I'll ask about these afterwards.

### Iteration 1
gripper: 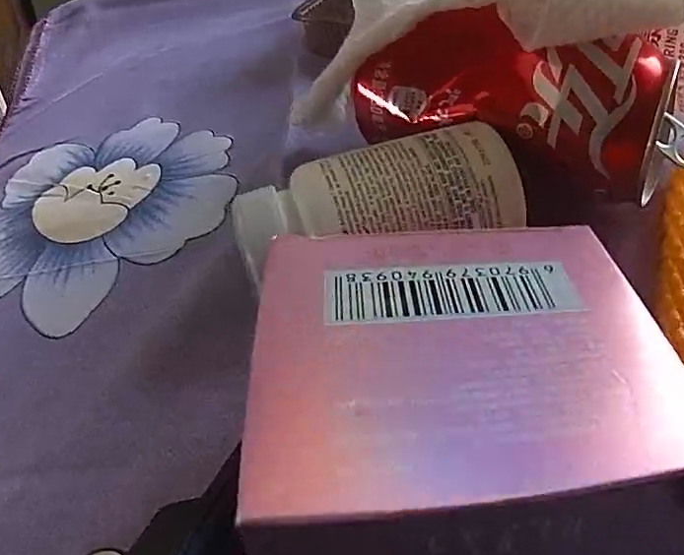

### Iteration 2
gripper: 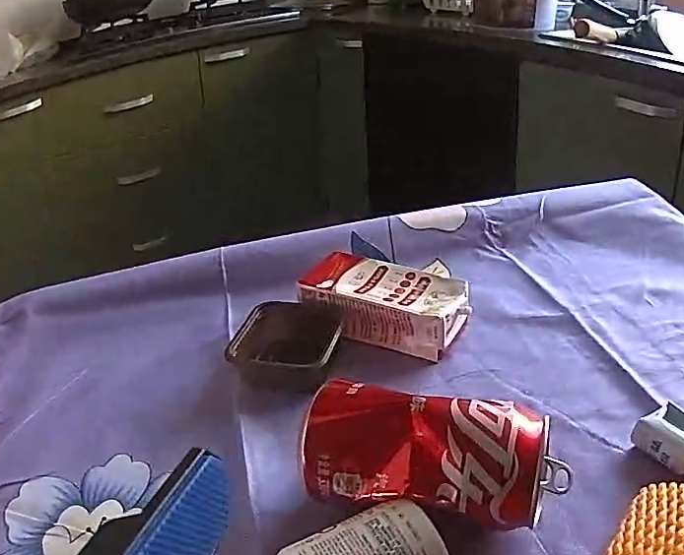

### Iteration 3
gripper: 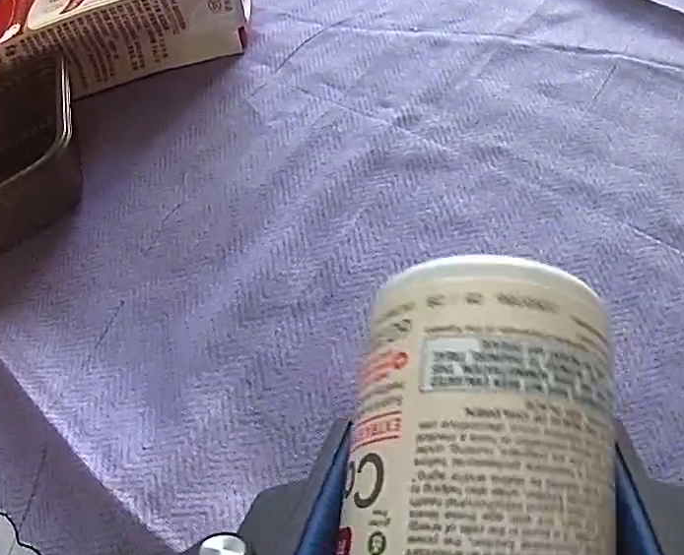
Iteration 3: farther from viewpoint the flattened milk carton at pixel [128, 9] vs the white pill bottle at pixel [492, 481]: the flattened milk carton
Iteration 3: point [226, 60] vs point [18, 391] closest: point [18, 391]
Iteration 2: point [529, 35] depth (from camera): 1164 millimeters
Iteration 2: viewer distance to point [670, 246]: 486 millimeters
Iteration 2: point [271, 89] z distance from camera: 1848 millimeters
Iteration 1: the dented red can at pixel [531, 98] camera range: 174 millimeters
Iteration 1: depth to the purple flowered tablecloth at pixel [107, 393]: 187 millimeters
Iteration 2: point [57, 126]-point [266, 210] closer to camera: point [57, 126]
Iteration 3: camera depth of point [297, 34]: 216 millimeters
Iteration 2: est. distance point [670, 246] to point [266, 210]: 1639 millimeters
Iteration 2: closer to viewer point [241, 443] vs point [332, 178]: point [241, 443]
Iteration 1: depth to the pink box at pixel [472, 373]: 92 millimeters
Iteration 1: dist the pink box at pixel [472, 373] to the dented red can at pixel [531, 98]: 114 millimeters
